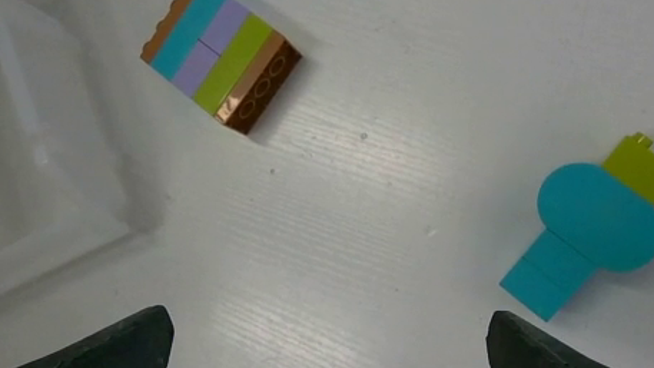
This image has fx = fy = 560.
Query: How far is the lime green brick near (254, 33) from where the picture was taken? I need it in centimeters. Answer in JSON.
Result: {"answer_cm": 33.1}
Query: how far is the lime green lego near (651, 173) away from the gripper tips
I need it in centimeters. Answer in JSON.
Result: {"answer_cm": 19.5}
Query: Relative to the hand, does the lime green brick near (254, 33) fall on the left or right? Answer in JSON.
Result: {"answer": "left"}
